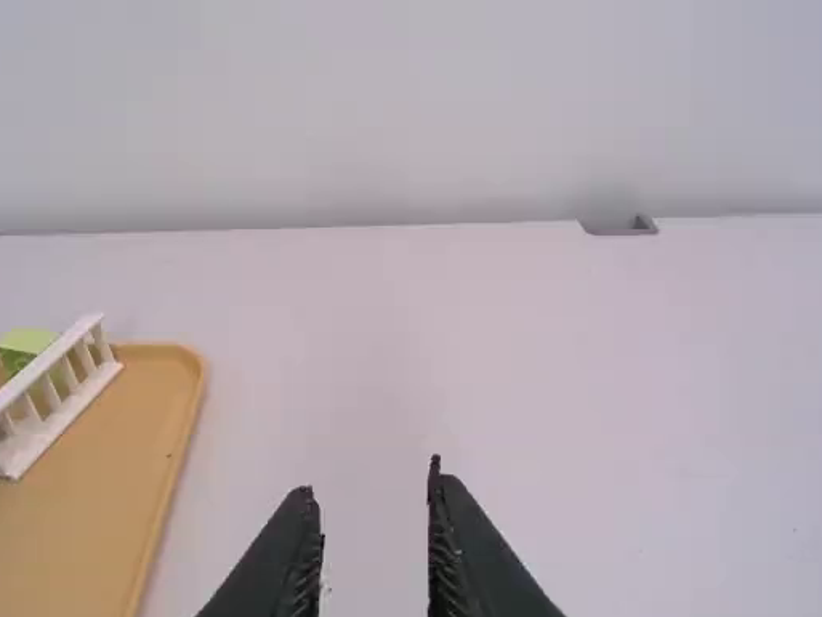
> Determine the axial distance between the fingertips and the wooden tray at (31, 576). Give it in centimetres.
12.3 cm.
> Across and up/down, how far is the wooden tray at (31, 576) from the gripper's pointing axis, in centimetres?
Left: 15.3 cm; down: 16.7 cm.
